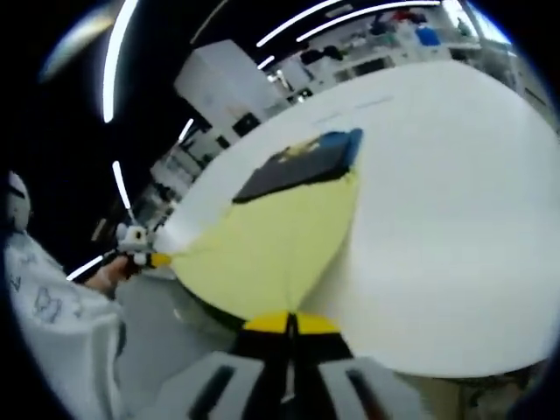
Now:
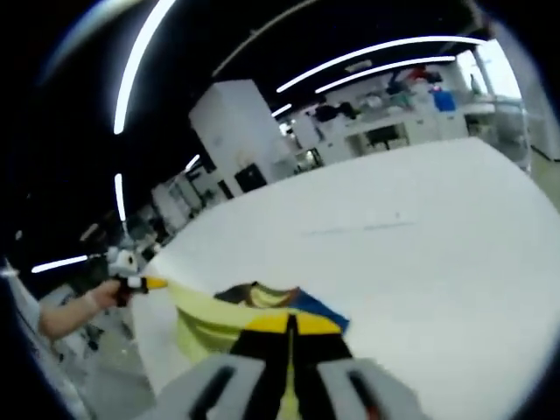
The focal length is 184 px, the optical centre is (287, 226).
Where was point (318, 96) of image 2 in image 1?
[300, 44]
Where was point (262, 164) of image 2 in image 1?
[257, 111]
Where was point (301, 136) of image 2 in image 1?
[291, 80]
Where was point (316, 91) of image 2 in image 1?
[297, 39]
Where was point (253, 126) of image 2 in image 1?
[241, 79]
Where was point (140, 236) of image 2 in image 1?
[148, 216]
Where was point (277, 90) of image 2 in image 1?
[258, 44]
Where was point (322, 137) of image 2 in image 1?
[312, 77]
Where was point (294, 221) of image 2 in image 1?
[304, 123]
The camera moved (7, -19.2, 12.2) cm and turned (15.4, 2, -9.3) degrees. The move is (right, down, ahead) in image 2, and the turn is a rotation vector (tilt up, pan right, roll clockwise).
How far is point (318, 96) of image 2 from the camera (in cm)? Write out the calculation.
In image 1: (300, 44)
Lens distortion: too large to triangulate
Depth by eye ≈ 488.0 cm
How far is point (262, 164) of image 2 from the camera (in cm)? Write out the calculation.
In image 1: (257, 111)
Lens distortion: too large to triangulate
Depth by eye ≈ 278.2 cm
